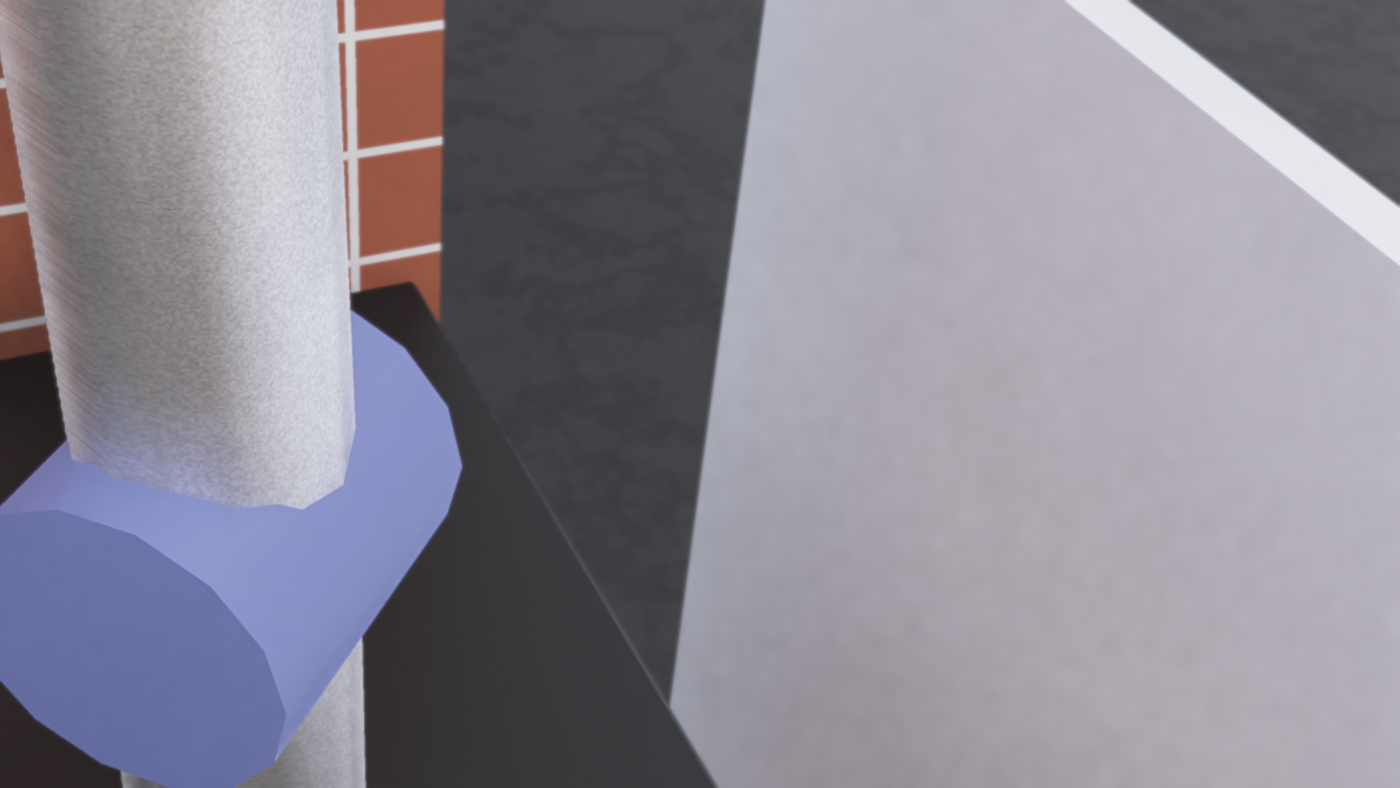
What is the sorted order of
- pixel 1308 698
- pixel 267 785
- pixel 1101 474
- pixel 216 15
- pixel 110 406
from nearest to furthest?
1. pixel 216 15
2. pixel 110 406
3. pixel 267 785
4. pixel 1308 698
5. pixel 1101 474

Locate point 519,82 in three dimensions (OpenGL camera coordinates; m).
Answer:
(-0.266, 0.458, -2.684)

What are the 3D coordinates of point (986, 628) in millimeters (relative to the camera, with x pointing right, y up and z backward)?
(108, -88, -687)

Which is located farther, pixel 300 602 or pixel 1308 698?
pixel 1308 698

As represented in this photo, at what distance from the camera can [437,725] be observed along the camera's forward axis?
0.547m

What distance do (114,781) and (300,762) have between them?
0.582 feet

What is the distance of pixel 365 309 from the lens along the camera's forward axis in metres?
0.702

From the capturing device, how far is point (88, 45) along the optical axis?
0.859 ft

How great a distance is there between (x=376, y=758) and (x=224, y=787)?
0.198 metres

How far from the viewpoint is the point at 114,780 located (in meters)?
0.520

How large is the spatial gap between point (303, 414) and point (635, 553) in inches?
64.22

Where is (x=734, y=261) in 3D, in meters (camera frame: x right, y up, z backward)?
(0.015, 0.059, -0.816)

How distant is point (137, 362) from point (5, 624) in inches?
2.71

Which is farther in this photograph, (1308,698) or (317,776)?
(1308,698)

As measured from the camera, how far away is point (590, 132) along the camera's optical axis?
2595mm

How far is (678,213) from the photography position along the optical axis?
2456 mm

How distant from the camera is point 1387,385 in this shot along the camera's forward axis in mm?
478

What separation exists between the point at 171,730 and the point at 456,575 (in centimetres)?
26.2

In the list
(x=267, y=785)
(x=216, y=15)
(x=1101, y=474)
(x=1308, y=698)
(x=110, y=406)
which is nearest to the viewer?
(x=216, y=15)

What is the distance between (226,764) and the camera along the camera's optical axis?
0.335 m

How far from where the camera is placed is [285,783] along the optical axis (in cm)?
37.0

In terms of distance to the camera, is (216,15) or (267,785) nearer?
(216,15)

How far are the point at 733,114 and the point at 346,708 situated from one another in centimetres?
235.2
